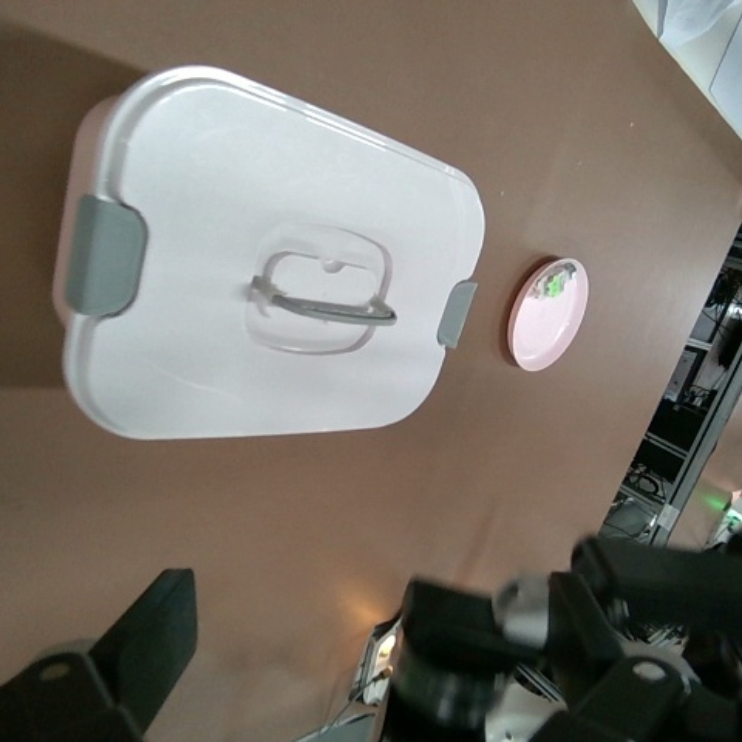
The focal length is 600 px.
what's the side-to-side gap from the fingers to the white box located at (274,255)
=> Left by 8.3 cm
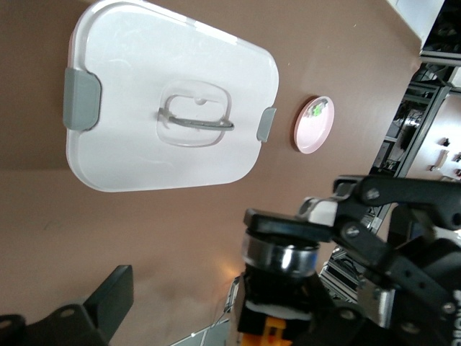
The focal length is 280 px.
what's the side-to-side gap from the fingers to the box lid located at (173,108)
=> Left by 7.1 cm
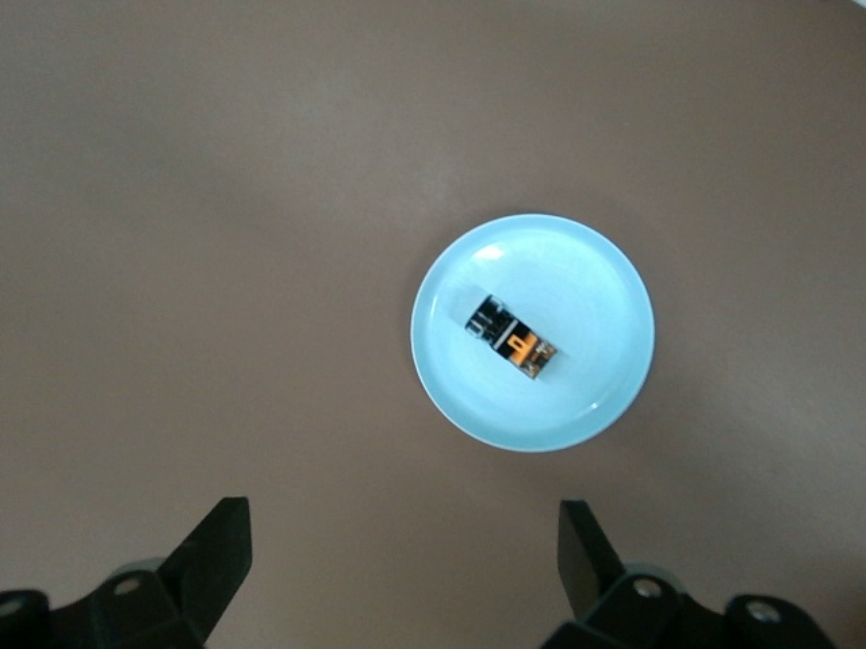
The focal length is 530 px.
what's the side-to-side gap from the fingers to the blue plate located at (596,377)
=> Right by 13.5 cm
